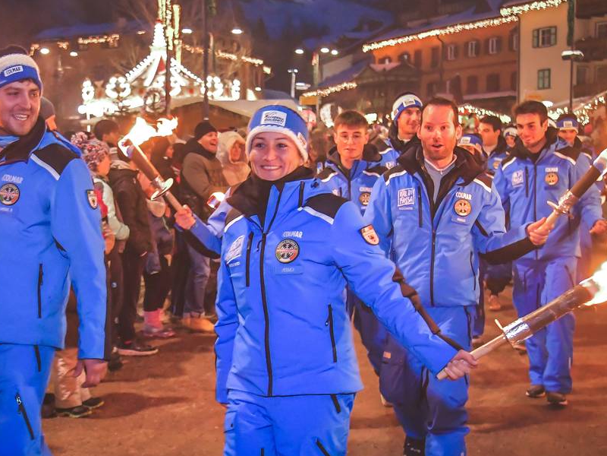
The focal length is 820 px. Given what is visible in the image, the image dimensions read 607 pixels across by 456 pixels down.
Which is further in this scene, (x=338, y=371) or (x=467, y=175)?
(x=467, y=175)

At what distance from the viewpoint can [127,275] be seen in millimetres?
9141

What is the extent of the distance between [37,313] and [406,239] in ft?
8.20

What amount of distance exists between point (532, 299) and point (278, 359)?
4.61m

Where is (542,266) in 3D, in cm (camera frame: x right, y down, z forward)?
(210, 34, 740)

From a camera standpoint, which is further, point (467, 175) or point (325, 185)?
point (467, 175)

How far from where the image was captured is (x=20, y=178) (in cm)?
366

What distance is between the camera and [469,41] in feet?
220

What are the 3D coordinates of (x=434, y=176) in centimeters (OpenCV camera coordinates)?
(83, -33, 530)

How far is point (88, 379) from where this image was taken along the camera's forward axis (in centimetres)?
362

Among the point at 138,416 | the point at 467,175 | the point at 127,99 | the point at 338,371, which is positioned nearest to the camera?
the point at 338,371

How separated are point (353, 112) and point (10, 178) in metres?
4.42

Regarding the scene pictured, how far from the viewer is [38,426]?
363 cm

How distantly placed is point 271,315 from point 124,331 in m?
6.06

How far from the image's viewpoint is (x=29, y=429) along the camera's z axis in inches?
141

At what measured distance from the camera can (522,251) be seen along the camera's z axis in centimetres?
514

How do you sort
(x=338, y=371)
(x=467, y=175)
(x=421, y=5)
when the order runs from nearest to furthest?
(x=338, y=371)
(x=467, y=175)
(x=421, y=5)

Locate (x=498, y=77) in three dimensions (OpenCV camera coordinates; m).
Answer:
(15.18, -11.78, 65.13)

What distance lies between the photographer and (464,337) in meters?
5.23

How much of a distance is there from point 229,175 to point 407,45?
64927 millimetres

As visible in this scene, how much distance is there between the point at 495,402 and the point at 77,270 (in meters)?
4.63

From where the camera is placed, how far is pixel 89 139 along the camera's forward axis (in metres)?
7.99

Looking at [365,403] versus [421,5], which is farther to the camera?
[421,5]
